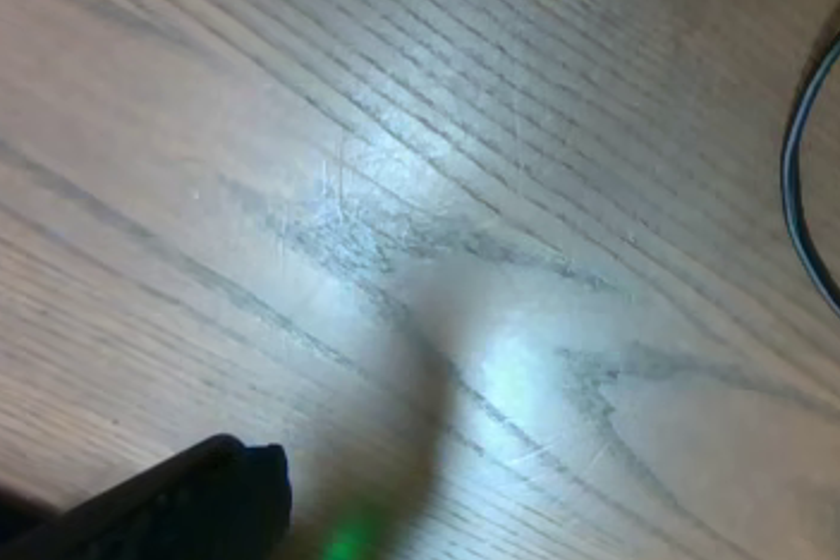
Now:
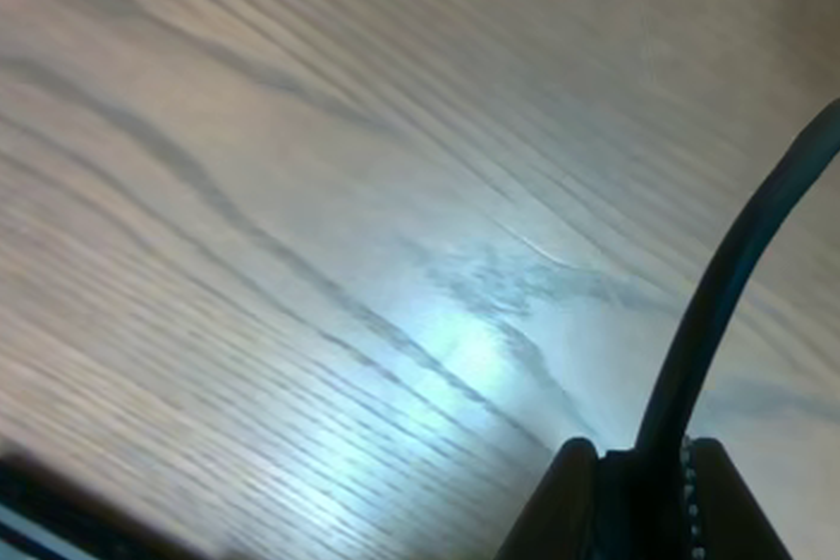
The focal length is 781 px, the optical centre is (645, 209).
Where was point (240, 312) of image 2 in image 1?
[34, 260]
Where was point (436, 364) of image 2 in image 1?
[287, 323]
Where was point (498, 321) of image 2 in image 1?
[357, 278]
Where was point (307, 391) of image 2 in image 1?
[136, 348]
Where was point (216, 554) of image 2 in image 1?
[65, 506]
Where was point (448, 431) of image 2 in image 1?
[311, 393]
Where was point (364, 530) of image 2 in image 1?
hidden
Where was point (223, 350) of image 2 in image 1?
[23, 302]
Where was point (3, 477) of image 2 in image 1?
out of view
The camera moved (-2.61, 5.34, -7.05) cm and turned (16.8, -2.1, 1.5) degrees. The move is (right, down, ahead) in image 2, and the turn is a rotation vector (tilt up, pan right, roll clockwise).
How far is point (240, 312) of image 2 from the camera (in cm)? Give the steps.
Same point in image 1: (34, 260)
Lens distortion: too large to triangulate
Depth by eye ≈ 31.4 cm
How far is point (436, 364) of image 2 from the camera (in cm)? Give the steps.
Same point in image 1: (287, 323)
Lens distortion: small
Corrected for the turn = (287, 323) rotated by (-16.8, 2.1, -1.5) degrees = (296, 581)
Parallax in y = 581 - 364 = 217 px
Pixels from centre = 581 - 209 = 372 px
Depth = (focal length × move down - pixels from centre × move ahead) / parallax = (781 × 5.34 - 372 × (-7.05)) / 217 = (4170.54 - (-2622.6)) / 217 = 6793.14 / 217 = 31.3 cm
